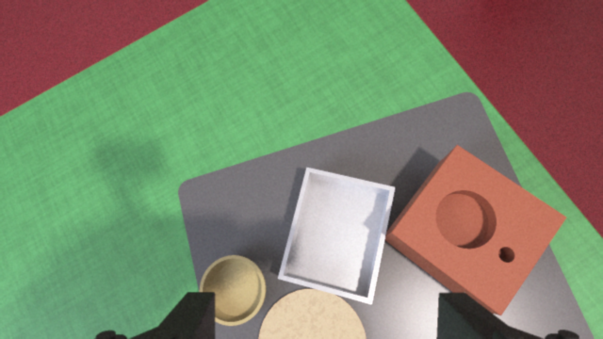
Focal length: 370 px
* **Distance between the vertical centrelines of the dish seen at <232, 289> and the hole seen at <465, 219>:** 0.204 m
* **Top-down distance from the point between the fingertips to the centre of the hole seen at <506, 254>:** 0.137 m
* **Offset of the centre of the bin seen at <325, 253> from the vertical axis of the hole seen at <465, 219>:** 0.101 m
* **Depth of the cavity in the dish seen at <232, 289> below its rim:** 0.014 m
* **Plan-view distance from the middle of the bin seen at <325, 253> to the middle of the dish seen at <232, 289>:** 0.107 m
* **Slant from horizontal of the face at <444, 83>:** 0 deg
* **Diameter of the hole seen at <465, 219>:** 0.046 m
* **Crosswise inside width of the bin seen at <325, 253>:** 0.075 m
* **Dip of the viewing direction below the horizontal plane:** 75 deg
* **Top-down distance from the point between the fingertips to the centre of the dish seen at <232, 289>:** 0.089 m
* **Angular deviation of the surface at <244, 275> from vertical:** 90 deg
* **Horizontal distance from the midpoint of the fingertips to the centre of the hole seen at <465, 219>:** 0.121 m
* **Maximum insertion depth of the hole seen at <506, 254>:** 0.016 m
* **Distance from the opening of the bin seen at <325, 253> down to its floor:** 0.025 m
